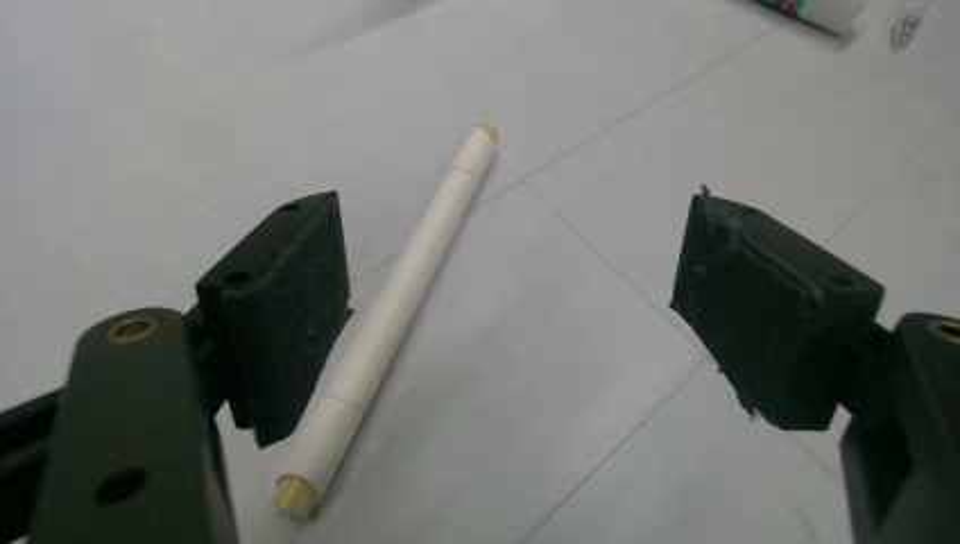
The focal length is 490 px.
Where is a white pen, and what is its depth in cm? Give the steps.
Location: (397, 307)
Edge pixels: (285, 513), (484, 123)
Size in pixels = √((484 − 285)² + (513 − 123)²) = 438 px
Real size ≈ 14.3 cm
Depth = focal length × real size / size in pixels = 490 × 14.3 / 438 = 16.0 cm
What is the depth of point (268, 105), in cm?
20.4
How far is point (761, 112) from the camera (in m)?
0.223
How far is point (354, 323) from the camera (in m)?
0.156
